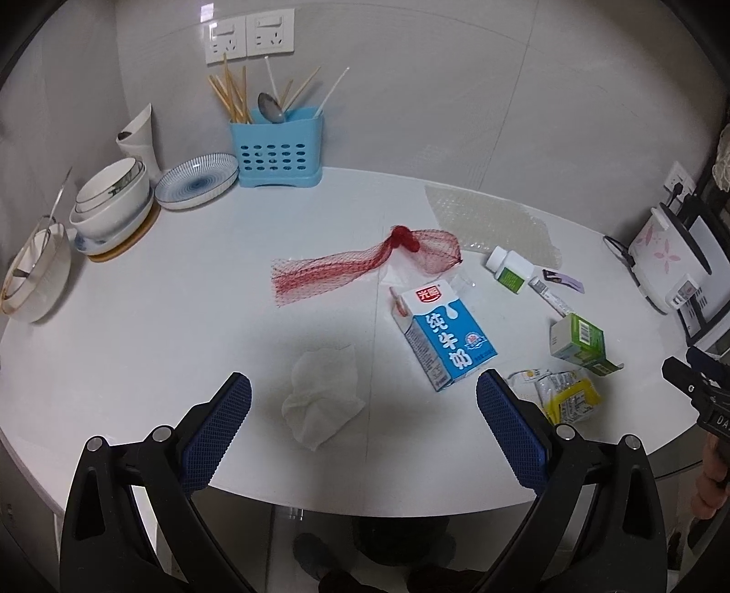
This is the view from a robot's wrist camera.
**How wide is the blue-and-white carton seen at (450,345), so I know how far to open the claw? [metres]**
Looks like 0.073 metres.

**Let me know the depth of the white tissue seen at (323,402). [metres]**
Around 0.265 metres.

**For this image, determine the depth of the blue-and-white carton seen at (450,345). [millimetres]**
Somewhere near 269 millimetres.

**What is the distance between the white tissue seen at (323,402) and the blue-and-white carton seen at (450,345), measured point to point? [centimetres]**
That's roughly 13.9 centimetres.

